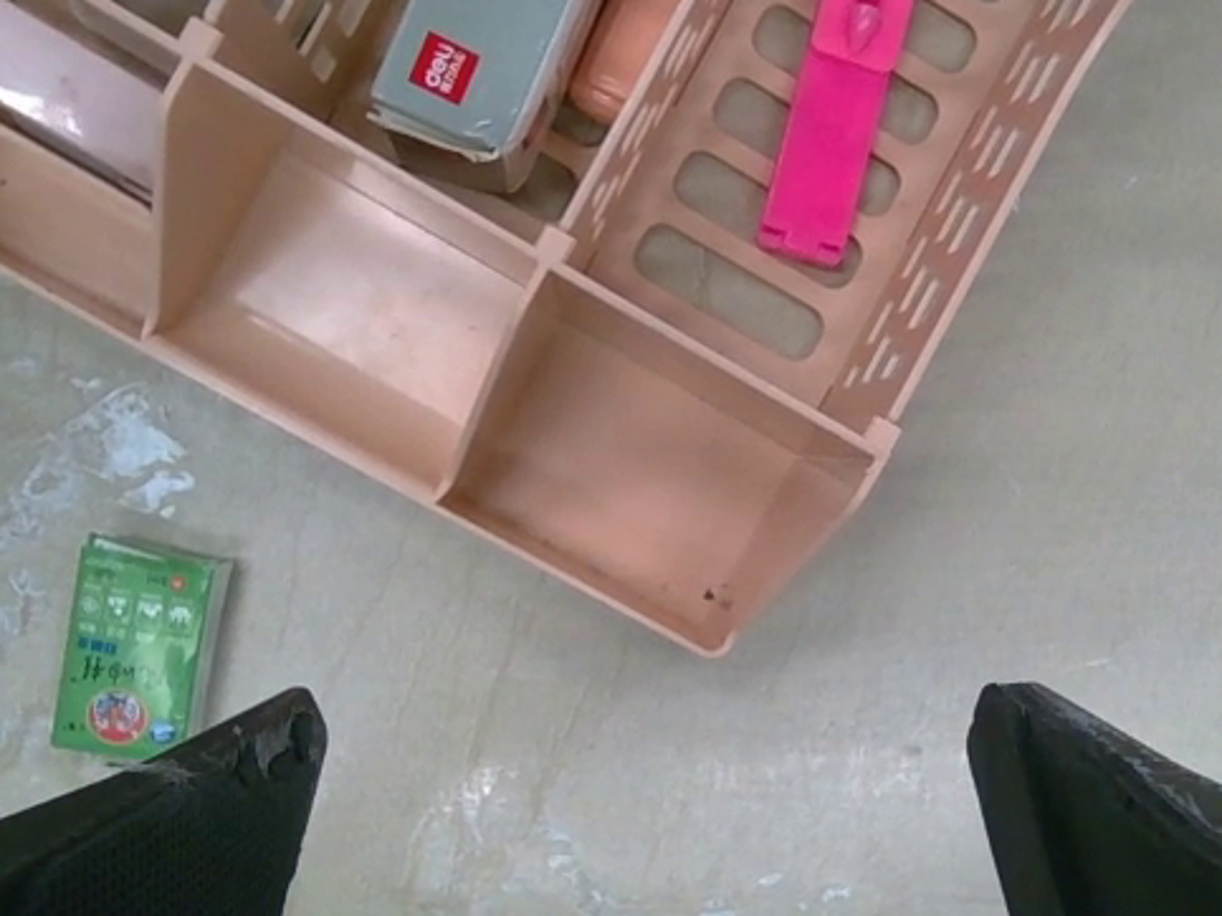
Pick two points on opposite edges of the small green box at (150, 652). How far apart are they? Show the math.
True size ≈ 3.6 cm
Edges: (70, 638), (209, 664)
Size in the image = √((209 − 70)² + (664 − 638)²) = 141 px
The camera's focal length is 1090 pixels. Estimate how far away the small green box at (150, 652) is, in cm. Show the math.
Distance = focal length × true size ÷ size in the image = 1090 × 3.6 ÷ 141 = 27.8 cm
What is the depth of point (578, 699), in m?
0.320
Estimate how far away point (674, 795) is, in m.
0.325
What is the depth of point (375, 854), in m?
0.316
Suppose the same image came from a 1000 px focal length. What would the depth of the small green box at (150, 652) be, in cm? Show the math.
Distance = focal length × true size ÷ size in the image = 1000 × 3.6 ÷ 141 = 25.5 cm
